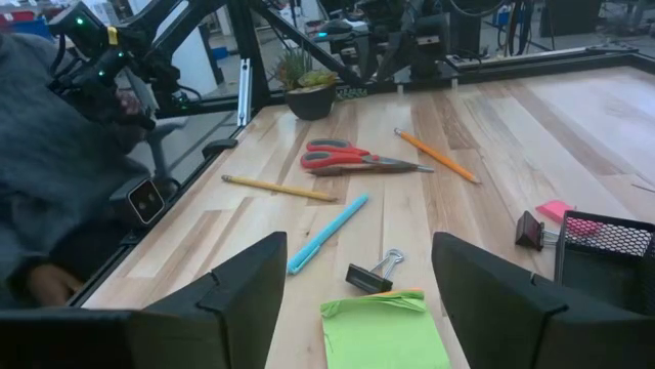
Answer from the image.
Prompt: Spin the picture half a turn in its own plane. Which side of the pink eraser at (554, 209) is the scissors on then, right or left?
Response: right

Prompt: If the camera may only move in a straight line, which of the pink eraser or the scissors is the longer trip to bump?
Response: the scissors

Prompt: If a reach ended at the binder clip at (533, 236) instead of the scissors, which way must the arm go to fix it, right or left?
Response: left

Prompt: If something struck the binder clip on its left as seen in the photo, would the binder clip move toward the middle or the edge of the frame?
Response: the edge

Prompt: To place a caption next to the pink eraser outside the gap between the pink eraser and the gripper, should it sit to the right or left of the pink eraser?
Response: right

Prompt: Would the scissors need a longer hook than the binder clip to pull it in to the camera?
Response: yes

